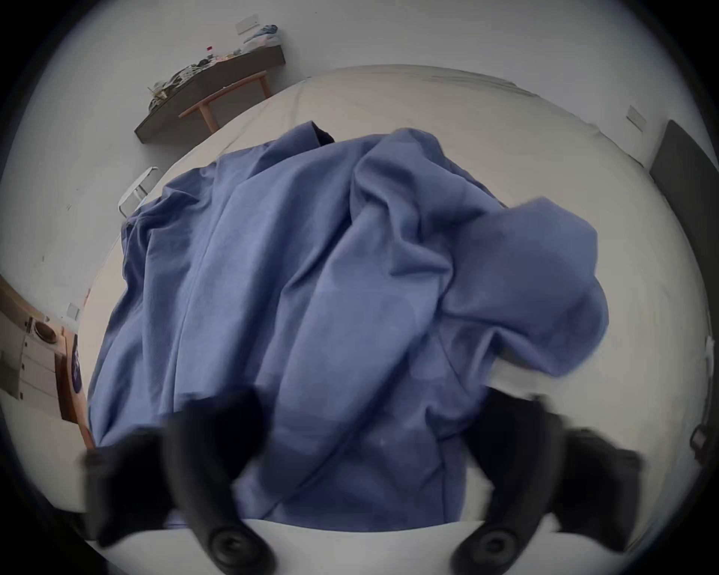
Operator: Estimate how far the spot at x=456, y=130 lies from the spot at x=284, y=124 in the physical scene. I need it in centimeters.
Robot: Estimated: 22.1 centimeters.
Operator: Which is the closer of the two, the spot at x=349, y=130 or the spot at x=400, y=102?
Robot: The nearer one is the spot at x=349, y=130.
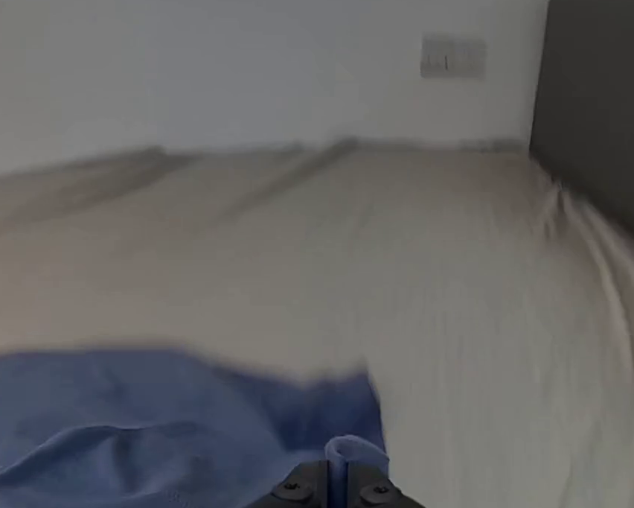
Operator: Estimate how far the spot at x=487, y=373 lies from the spot at x=499, y=500 in the physical scene. I need it in centimeters.
Robot: Estimated: 15.6 centimeters.
Operator: Which is the closer of the two, the spot at x=292, y=465 or the spot at x=178, y=86?
Robot: The nearer one is the spot at x=292, y=465.
